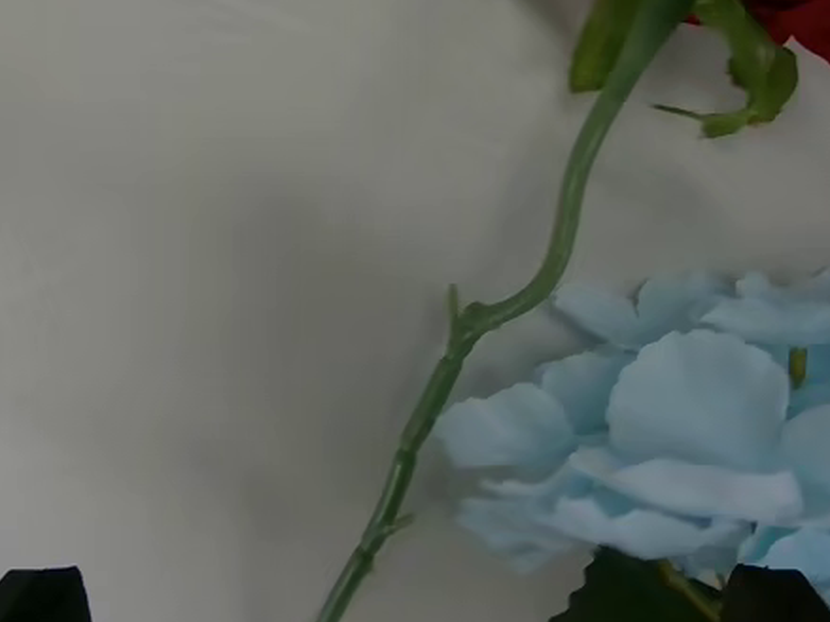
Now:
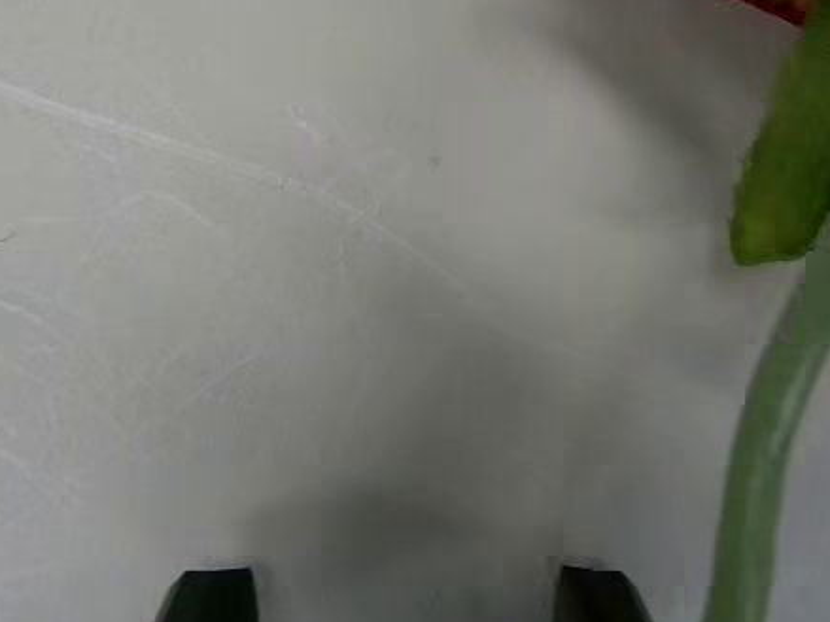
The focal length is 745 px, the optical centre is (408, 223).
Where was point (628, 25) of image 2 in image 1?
out of view
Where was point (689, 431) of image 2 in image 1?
[539, 192]
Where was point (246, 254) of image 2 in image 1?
[294, 77]
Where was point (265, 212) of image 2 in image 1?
[306, 54]
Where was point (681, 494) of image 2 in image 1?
[533, 228]
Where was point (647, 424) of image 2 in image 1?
[516, 187]
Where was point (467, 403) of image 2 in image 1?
[416, 170]
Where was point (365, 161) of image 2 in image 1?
[365, 27]
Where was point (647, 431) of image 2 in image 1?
[516, 191]
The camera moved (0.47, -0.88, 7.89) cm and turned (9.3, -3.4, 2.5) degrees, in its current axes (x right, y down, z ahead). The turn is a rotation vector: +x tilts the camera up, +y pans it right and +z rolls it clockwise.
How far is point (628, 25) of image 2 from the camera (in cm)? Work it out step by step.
Same point in image 1: out of view, so can't triangulate
Depth: about 9.2 cm
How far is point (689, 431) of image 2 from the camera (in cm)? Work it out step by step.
Same point in image 1: (539, 192)
Lens distortion: small
Without the rotation = (539, 192) rotated by (-9.3, 3.4, -2.5) degrees = (587, 307)
Disparity in y = 307 - 431 = -124 px
Pixels from centre = 307 - 223 = 84 px
Depth = (focal length * move down - pixels from centre * move ahead) / disparity = (745 * (-0.88) - 84 * 7.89) / (-124) = (-655.6 - 662.76) / (-124) = -1318.36 / (-124) = 10.6 cm
